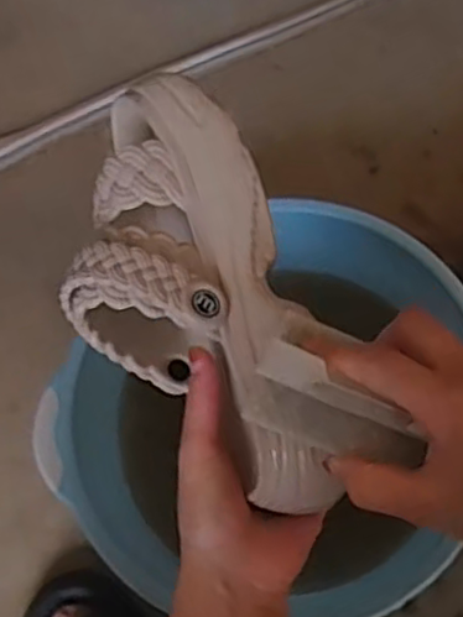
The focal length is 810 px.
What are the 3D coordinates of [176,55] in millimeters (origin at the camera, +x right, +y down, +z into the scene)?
(-72, -339, 1085)

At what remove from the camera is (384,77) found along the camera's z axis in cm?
99.3

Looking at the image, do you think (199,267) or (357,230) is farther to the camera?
(357,230)

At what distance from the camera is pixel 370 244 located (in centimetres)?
73.4

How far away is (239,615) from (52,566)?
44.6 cm

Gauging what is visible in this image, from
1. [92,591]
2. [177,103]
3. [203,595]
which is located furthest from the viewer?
[92,591]

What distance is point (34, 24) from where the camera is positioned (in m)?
1.117

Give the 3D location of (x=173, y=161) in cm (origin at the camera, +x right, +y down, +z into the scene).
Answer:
(-3.2, -8.3, 46.1)

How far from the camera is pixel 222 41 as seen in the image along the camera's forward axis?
1.069 m

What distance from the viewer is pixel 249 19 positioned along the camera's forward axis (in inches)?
42.70

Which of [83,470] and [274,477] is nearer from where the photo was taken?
[274,477]

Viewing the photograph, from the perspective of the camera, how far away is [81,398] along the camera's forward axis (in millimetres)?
713

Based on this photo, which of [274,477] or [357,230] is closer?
[274,477]

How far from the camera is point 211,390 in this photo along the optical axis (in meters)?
0.456

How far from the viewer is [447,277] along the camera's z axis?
2.352ft

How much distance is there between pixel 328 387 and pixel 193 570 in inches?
5.04

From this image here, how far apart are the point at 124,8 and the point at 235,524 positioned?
0.869 metres

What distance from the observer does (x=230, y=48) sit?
1.045 m

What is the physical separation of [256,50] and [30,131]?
0.303m

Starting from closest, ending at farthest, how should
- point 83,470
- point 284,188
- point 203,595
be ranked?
point 203,595 → point 83,470 → point 284,188

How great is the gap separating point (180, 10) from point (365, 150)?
1.123 ft

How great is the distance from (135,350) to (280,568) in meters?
0.150

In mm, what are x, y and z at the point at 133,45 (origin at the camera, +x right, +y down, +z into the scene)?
(-129, -352, 1092)
